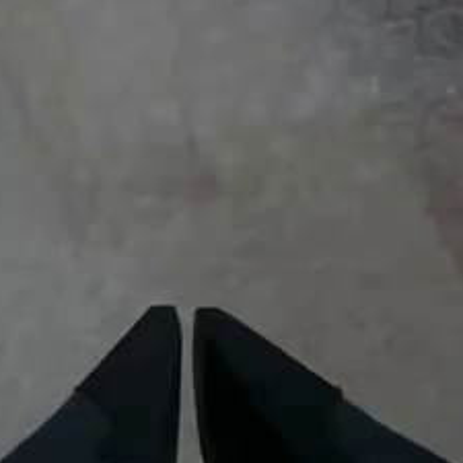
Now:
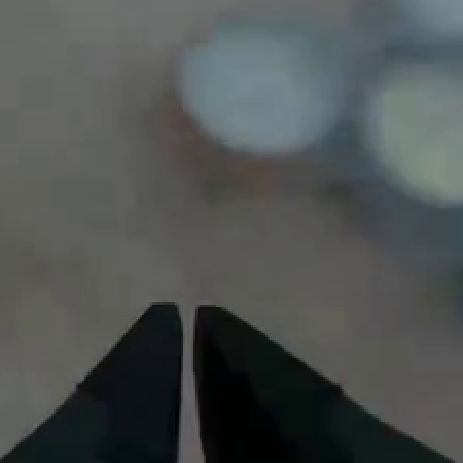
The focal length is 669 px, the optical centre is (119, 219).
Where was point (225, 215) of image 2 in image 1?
out of view
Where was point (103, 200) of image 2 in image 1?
[291, 41]
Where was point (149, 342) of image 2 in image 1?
on the gripper
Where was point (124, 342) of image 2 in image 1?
on the gripper
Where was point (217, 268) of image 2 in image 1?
out of view
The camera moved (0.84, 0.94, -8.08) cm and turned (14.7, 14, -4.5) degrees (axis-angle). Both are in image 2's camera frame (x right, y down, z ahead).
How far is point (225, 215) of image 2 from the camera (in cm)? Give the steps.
Same point in image 1: out of view, so can't triangulate
Depth ≈ 26.6 cm
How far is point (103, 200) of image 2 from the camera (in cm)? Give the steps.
Same point in image 1: (291, 41)
Lens distortion: small
With the camera's turn undone = (291, 41) rotated by (-14.7, -14, 4.5) degrees = (126, 227)
Parallax in y = 227 - 200 = 27 px
Pixels from centre = 227 - 219 = 8 px
Depth = (focal length * move down - pixels from centre * move ahead) / parallax = (669 * 0.94 - 8 * (-8.08)) / 27 = (628.86 - (-64.64)) / 27 = 693.5 / 27 = 25.7 cm
